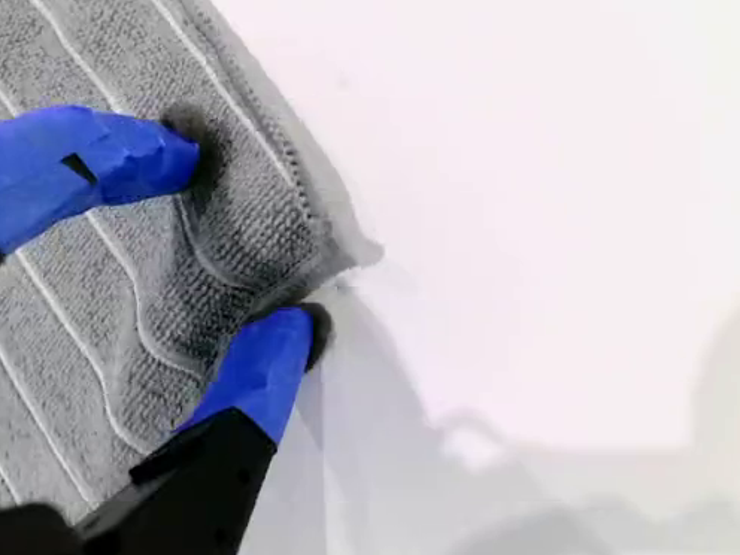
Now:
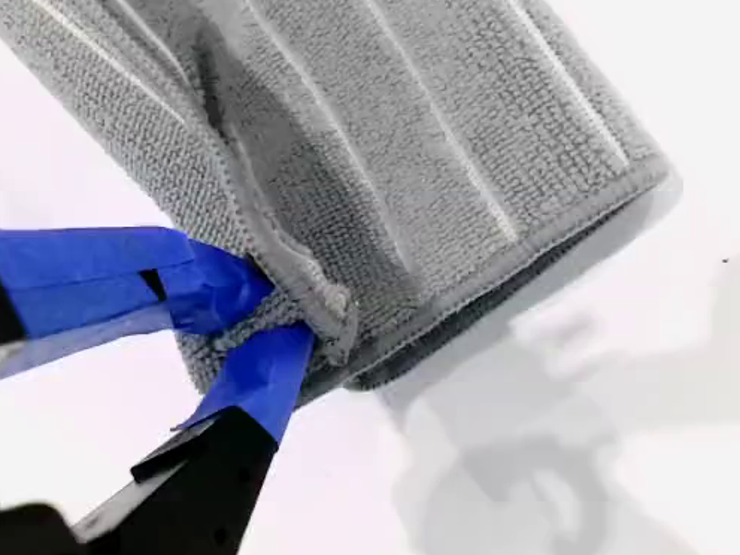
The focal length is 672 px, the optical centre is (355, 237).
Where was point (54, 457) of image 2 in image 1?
out of view
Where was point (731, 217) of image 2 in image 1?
out of view
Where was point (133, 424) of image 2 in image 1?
out of view
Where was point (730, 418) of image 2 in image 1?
out of view
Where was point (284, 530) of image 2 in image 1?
out of view
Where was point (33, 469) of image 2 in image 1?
out of view
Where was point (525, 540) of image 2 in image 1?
out of view
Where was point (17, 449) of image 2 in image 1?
out of view
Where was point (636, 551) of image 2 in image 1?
out of view
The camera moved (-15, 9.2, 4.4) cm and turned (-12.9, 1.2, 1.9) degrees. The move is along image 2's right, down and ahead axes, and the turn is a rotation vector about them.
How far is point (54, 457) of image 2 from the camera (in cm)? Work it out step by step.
Match in image 1: out of view, so can't triangulate
Depth ≈ 25.3 cm
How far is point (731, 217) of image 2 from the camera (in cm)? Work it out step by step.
Match in image 1: out of view, so can't triangulate
Depth ≈ 15.7 cm
